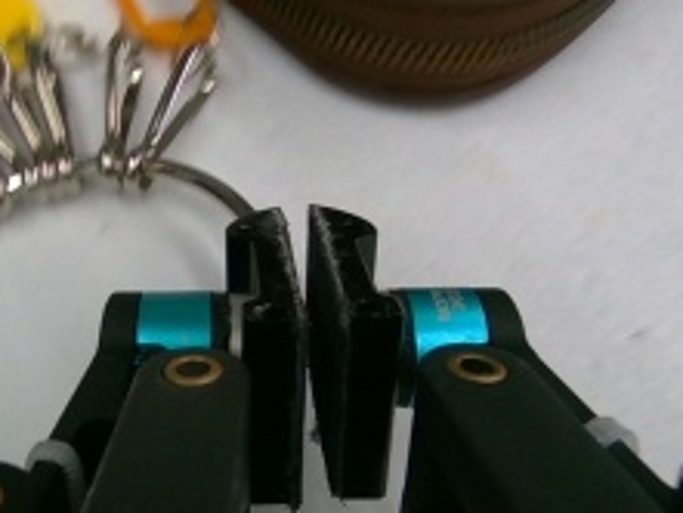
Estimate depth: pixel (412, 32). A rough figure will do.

13 cm

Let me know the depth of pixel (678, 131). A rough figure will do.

15 cm

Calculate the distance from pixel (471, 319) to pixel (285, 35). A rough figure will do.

9 cm

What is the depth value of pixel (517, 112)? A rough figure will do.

15 cm

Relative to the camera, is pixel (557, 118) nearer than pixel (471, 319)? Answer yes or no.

no

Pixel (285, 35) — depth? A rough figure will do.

15 cm

